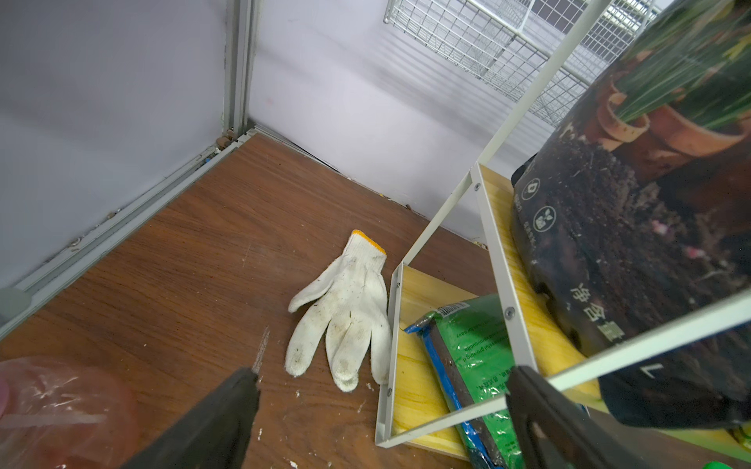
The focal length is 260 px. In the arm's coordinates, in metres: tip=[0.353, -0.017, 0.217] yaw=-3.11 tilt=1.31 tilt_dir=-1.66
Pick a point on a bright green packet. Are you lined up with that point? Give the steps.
Bright green packet: pixel (471, 357)
Where the gripper would land if it went straight down: (278, 466)
Offset right in the image ≈ 0.146 m
Offset up in the image ≈ 0.072 m
Image right, in the arm's axes = (cos(yaw), sin(yaw)) = (cos(-3.11), sin(-3.11)) = (-1.000, -0.032)
Image up, in the arm's axes = (-sin(yaw), cos(yaw)) = (0.032, -1.000)
Move = offset right · image right + offset up · image up = 0.146 · (-1.000, -0.032) + 0.072 · (0.032, -1.000) = (-0.144, -0.077) m
Target = tip + move = (0.353, -0.017) + (-0.144, -0.077) = (0.209, -0.094) m
Distance to move = √((-0.144)² + (-0.077)²) = 0.163 m
Lined up (within 0.02 m)? 0.163 ≥ 0.02, so no
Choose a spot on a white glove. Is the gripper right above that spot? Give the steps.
White glove: pixel (346, 308)
Where the gripper would land if it went straight down: (278, 466)
Offset right in the image ≈ 0.040 m
Offset up in the image ≈ 0.138 m
Image right, in the arm's axes = (cos(yaw), sin(yaw)) = (cos(-3.11), sin(-3.11)) = (-1.000, -0.032)
Image up, in the arm's axes = (-sin(yaw), cos(yaw)) = (0.032, -1.000)
Move = offset right · image right + offset up · image up = 0.040 · (-1.000, -0.032) + 0.138 · (0.032, -1.000) = (-0.036, -0.139) m
Target = tip + move = (0.353, -0.017) + (-0.036, -0.139) = (0.317, -0.156) m
Distance to move = √((-0.036)² + (-0.139)²) = 0.144 m
Lined up (within 0.02 m)? 0.144 ≥ 0.02, so no
